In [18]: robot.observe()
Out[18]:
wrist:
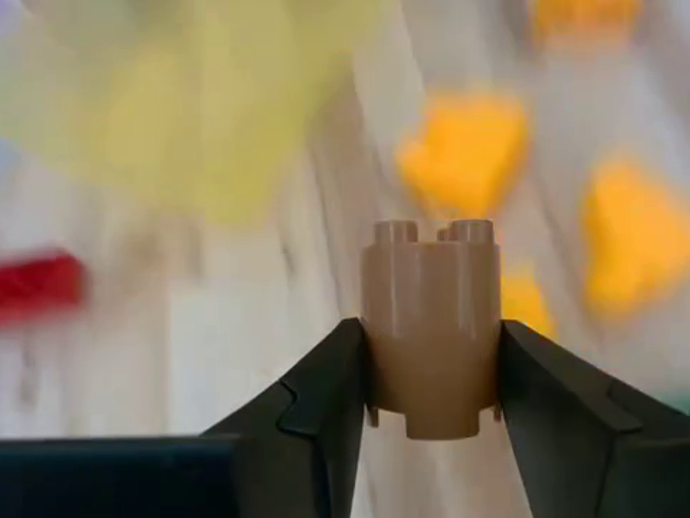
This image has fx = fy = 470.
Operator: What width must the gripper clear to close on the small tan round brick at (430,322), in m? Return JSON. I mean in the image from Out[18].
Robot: {"value_m": 0.028}
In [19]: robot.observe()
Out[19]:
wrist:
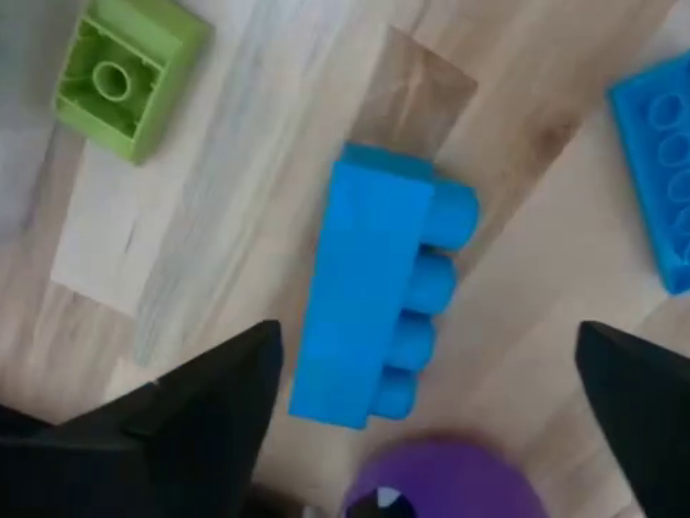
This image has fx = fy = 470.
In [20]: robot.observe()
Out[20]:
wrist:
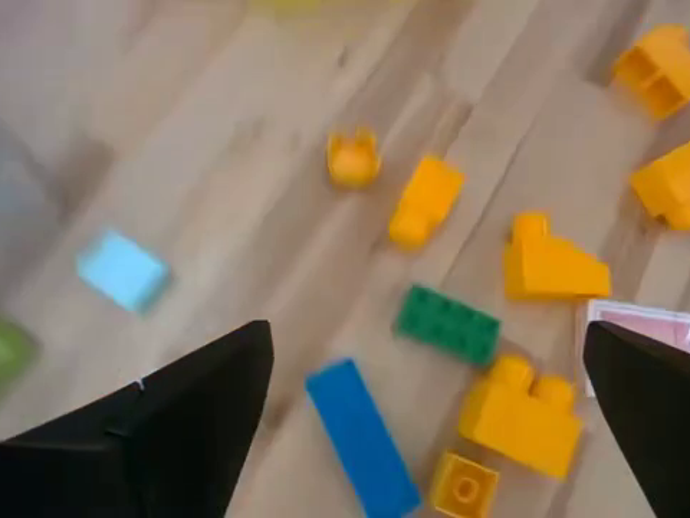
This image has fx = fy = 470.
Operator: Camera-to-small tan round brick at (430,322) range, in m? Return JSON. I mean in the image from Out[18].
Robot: {"value_m": 0.092}
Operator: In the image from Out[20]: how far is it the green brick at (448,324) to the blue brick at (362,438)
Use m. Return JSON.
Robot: {"value_m": 0.086}
